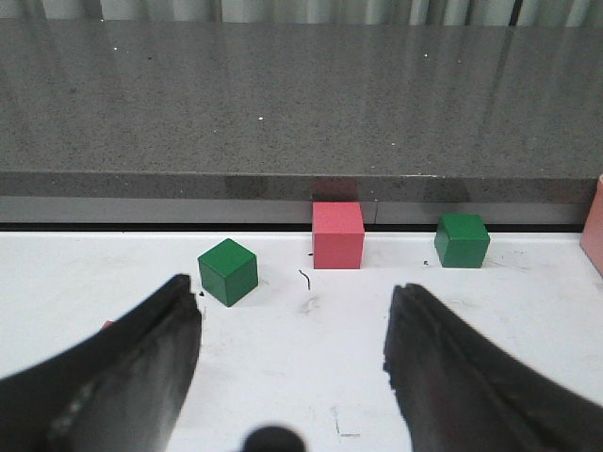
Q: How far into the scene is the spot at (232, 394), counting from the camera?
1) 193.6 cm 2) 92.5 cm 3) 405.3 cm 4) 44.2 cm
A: 4)
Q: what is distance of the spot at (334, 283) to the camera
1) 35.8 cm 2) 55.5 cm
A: 2)
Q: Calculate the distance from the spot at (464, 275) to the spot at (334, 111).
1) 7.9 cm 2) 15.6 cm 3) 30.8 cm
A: 3)
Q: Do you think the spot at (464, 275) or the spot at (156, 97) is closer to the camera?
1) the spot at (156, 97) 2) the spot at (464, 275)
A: 2)
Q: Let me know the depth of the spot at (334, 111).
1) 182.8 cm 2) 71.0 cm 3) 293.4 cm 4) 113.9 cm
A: 2)
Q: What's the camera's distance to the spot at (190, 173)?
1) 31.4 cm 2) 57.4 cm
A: 2)
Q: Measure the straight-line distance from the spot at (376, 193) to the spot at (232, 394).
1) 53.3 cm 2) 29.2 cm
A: 2)
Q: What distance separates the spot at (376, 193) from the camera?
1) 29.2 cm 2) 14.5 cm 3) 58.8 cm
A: 3)
